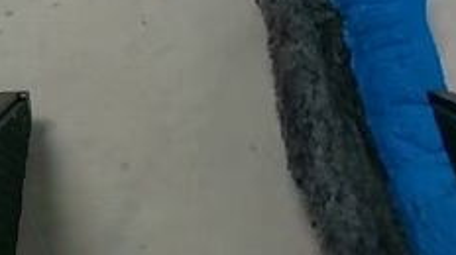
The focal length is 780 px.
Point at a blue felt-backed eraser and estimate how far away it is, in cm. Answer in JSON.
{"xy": [374, 106], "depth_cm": 9.3}
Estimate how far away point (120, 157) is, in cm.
11.0
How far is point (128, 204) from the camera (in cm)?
10.5
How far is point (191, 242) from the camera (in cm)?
10.3
